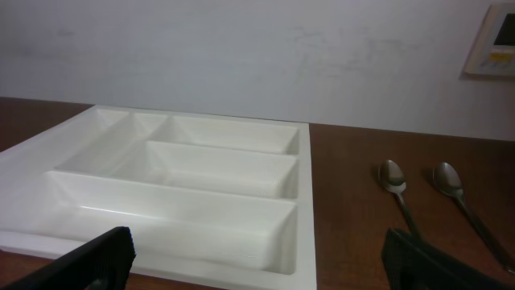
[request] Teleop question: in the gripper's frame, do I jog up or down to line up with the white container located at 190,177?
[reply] down
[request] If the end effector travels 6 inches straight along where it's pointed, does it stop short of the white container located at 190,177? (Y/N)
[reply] Y.
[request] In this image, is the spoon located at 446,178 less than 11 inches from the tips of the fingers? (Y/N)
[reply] N.
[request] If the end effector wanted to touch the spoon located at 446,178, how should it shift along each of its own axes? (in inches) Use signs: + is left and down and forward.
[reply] [-11.7, 5.8, 10.9]
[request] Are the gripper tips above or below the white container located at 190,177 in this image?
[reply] Below.
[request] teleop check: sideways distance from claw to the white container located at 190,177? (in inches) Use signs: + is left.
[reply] 4.2
